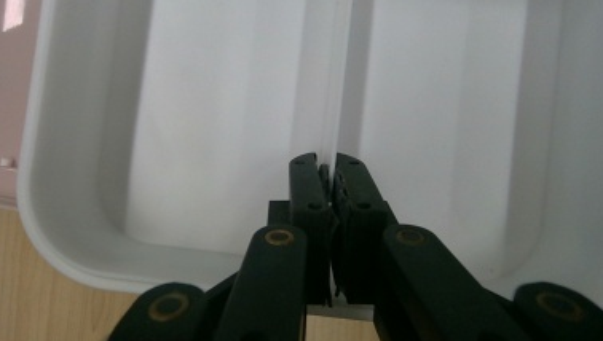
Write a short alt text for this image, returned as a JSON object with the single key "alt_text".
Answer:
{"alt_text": "Black gripper jaws closed above an empty white divided tray on a wood-grain surface"}
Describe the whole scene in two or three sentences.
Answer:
A white plastic tray with a raised divider fills most of the view, and the parts of it that can be seen are empty. A black gripper reaches in from the bottom with its fingers together near the divider. A light wood-grain surface shows at the lower left, and part of something pinkish is visible along the left edge.
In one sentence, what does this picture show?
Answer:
A black gripper with its jaws closed is positioned over an empty white tray that is split into compartments by a divider.
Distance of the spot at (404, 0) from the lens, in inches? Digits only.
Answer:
7.0
